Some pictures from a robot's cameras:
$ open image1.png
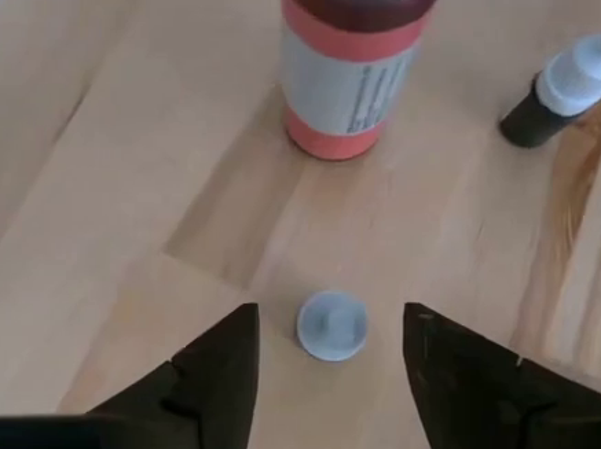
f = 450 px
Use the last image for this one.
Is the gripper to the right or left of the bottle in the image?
Left

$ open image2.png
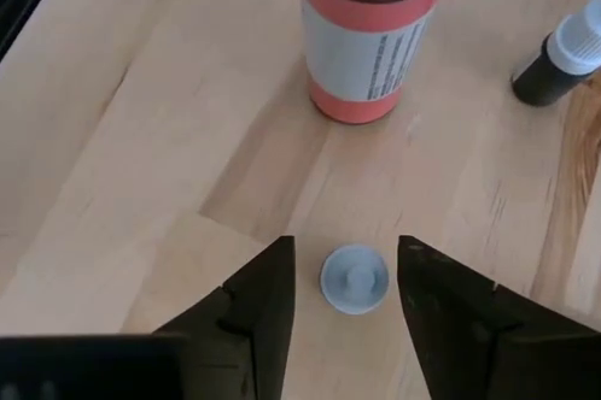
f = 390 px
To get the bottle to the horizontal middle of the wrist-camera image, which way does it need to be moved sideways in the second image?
Left

